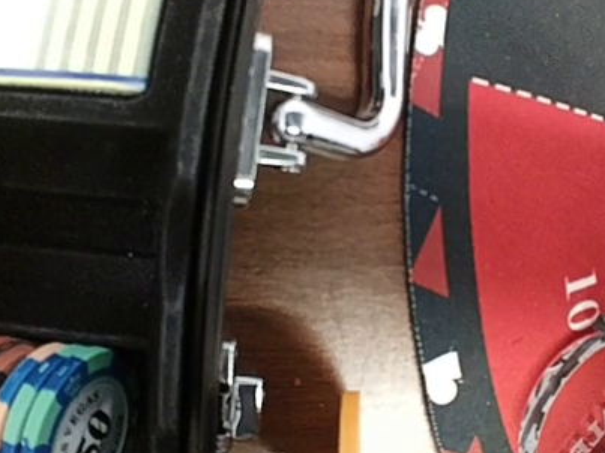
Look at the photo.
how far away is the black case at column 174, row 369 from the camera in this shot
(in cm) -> 8.2 centimeters
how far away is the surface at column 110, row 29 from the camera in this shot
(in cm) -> 9.2 centimeters
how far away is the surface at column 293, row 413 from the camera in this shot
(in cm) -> 12.7 centimeters
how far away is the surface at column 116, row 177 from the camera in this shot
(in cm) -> 10.8 centimeters
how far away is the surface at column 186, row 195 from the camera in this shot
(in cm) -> 8.5 centimeters
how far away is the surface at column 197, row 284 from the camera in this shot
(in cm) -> 9.0 centimeters
